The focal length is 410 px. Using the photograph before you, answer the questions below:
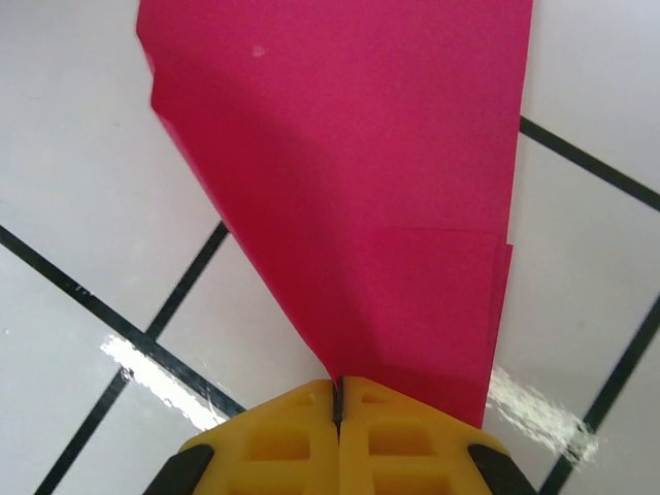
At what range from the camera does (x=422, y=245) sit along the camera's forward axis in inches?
3.82

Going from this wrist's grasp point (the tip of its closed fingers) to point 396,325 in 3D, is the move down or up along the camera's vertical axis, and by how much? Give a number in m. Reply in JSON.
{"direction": "up", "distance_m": 0.017}

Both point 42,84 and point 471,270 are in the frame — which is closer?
point 471,270

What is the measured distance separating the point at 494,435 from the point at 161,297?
0.294ft

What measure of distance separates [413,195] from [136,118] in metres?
0.08

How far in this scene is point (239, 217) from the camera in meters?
0.10

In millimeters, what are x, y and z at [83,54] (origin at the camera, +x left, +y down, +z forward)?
(71, -57, 116)

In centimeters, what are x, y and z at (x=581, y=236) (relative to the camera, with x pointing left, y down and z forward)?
(-6.2, -0.4, 9.9)

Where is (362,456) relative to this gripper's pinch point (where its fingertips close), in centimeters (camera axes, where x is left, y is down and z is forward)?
(-0.3, -0.4, -3.3)

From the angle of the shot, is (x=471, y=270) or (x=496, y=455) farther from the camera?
(x=471, y=270)

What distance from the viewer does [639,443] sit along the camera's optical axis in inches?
3.66

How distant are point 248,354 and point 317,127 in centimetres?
6.0

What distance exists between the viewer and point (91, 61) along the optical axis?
116 mm

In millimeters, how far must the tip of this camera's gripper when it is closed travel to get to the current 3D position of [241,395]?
26

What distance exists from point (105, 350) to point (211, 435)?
0.182 ft

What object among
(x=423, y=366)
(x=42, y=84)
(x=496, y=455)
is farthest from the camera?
(x=42, y=84)

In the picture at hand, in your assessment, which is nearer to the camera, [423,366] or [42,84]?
[423,366]

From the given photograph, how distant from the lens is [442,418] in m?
0.07

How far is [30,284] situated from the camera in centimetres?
11.0

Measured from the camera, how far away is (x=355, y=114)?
0.10 m

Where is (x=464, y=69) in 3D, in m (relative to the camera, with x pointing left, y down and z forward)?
(-0.033, -0.045, 0.100)

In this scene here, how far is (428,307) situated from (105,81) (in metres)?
0.11

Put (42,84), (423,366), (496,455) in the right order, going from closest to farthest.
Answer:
(496,455)
(423,366)
(42,84)

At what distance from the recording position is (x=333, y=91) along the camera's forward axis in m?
0.10

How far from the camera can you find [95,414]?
0.342 ft

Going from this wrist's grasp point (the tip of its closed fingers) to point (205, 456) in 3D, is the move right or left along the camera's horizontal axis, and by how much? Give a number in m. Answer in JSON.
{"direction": "left", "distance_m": 0.021}

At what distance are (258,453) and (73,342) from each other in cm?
6.7
